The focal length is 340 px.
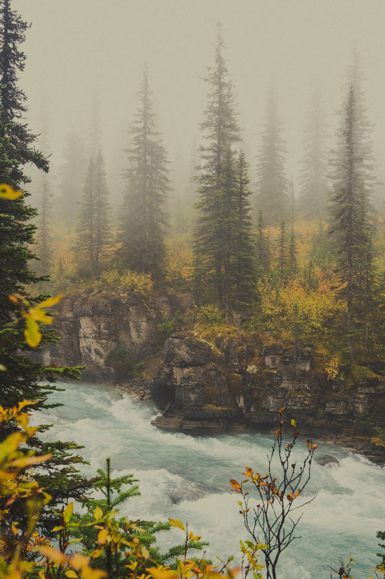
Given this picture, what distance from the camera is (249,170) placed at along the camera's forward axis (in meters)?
47.0

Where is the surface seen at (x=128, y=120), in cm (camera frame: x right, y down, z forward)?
(-1180, -3066, 6225)

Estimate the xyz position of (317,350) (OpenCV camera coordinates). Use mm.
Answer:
(6207, 3049, 16736)

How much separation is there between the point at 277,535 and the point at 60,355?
22111mm

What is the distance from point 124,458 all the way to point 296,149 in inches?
2818

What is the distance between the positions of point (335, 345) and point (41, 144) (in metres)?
49.8

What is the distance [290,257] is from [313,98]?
3168 centimetres

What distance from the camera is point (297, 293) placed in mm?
19378

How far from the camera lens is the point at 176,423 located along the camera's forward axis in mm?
15942

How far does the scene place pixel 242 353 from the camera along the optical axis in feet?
57.1

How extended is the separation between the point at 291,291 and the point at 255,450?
9283 millimetres

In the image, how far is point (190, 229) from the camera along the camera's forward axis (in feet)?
108

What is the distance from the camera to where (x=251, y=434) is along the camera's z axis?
15.7 metres

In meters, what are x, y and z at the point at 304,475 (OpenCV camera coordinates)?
(4.00, 6.69, 11.83)

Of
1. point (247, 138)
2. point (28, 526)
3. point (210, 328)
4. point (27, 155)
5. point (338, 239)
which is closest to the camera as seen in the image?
point (28, 526)

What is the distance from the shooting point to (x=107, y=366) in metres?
21.4

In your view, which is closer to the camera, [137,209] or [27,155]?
[27,155]

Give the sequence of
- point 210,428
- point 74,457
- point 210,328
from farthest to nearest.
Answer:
1. point 210,328
2. point 210,428
3. point 74,457

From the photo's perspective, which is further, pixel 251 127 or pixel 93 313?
pixel 251 127

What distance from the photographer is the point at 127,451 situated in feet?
44.0

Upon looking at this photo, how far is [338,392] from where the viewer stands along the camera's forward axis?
50.8 feet

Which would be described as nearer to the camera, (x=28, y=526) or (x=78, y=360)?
(x=28, y=526)

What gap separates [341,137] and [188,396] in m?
22.8
